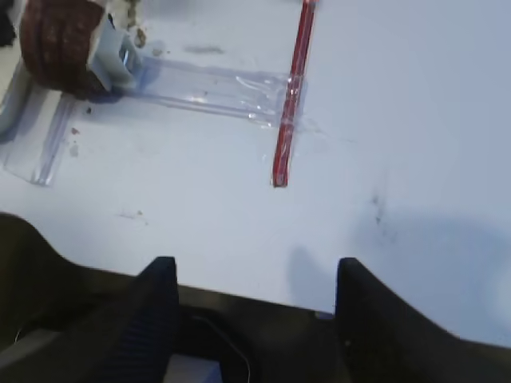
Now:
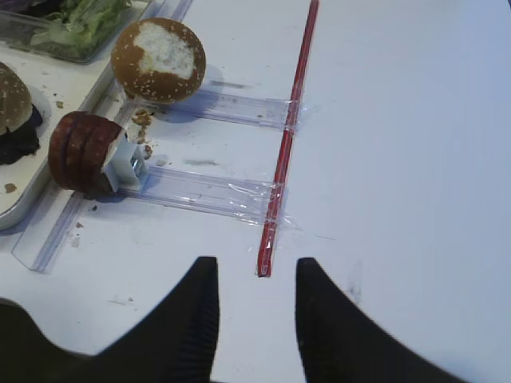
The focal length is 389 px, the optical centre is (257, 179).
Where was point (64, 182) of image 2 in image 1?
[46, 82]
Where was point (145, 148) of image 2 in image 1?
[137, 32]
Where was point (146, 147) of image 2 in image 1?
[138, 31]
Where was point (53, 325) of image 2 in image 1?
[63, 239]
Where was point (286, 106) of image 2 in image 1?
out of view
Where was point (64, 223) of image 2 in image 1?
[57, 129]
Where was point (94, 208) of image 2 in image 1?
[88, 111]
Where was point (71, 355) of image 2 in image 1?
[86, 268]
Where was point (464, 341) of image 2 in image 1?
[493, 251]
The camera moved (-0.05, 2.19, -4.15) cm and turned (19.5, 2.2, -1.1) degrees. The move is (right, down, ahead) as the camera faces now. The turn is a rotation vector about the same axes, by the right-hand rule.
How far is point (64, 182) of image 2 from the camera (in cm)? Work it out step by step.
Same point in image 1: (46, 82)
Lens distortion: small
Without the rotation = (46, 82) rotated by (-19.5, -2.2, 1.1) degrees = (33, 212)
Disparity in x = 33 - 64 = -31 px
Pixels from centre = 33 - 257 = -224 px
Depth = (focal length × move right - pixels from centre × move ahead) / disparity = (389 × (-0.05) - (-224) × (-4.15)) / (-31) = (-19.45 - 929.6) / (-31) = -949.05 / (-31) = 30.6 cm
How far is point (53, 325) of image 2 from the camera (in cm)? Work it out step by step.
Same point in image 1: (63, 239)
Lens distortion: small
Without the rotation = (63, 239) rotated by (-19.5, -2.2, 1.1) degrees = (16, 387)
Disparity in y = 387 - 325 = 62 px
Pixels from centre = 387 - 179 = 208 px
Depth = (focal length × move down - pixels from centre × move ahead) / disparity = (389 × 2.19 - 208 × (-4.15)) / 62 = (851.91 - (-863.2)) / 62 = 1715.11 / 62 = 27.7 cm
